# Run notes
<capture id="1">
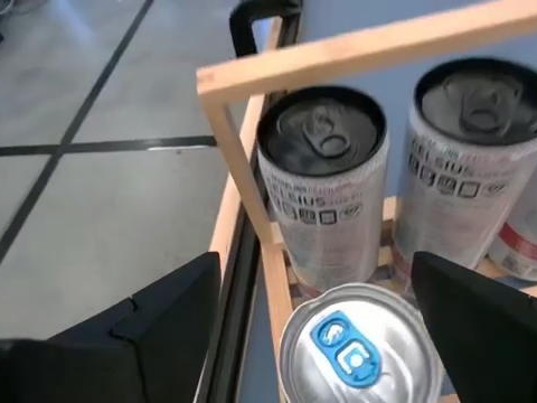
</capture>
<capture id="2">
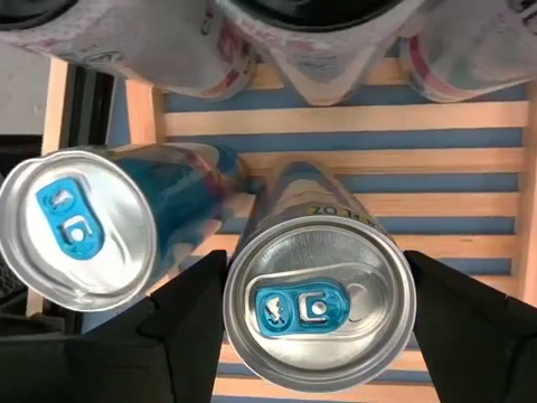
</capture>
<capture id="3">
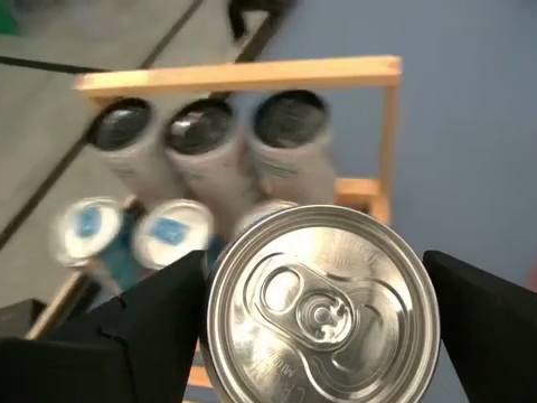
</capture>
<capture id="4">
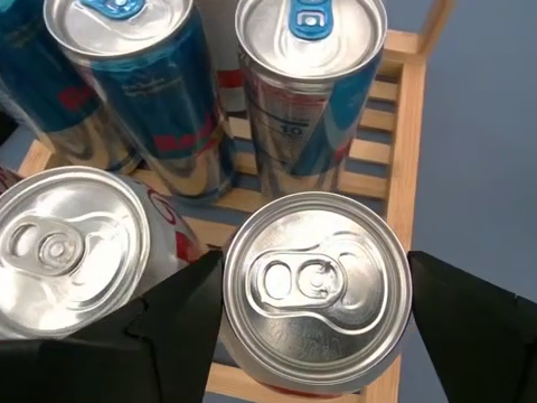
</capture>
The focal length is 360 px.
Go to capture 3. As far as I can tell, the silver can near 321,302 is 97 mm from the camera.
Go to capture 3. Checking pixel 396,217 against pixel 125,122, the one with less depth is pixel 125,122.
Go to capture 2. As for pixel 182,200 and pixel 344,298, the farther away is pixel 182,200.
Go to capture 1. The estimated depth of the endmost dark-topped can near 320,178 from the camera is 142 mm.
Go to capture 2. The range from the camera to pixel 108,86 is 242 mm.
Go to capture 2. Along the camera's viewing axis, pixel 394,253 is 96 mm out.
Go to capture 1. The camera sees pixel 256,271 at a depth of 269 mm.
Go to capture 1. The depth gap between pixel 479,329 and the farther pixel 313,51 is 94 mm.
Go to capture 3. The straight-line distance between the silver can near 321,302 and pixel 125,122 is 242 mm.
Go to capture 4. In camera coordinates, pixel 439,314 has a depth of 85 mm.
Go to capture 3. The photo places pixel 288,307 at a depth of 97 mm.
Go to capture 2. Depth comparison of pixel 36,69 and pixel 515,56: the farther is pixel 36,69.
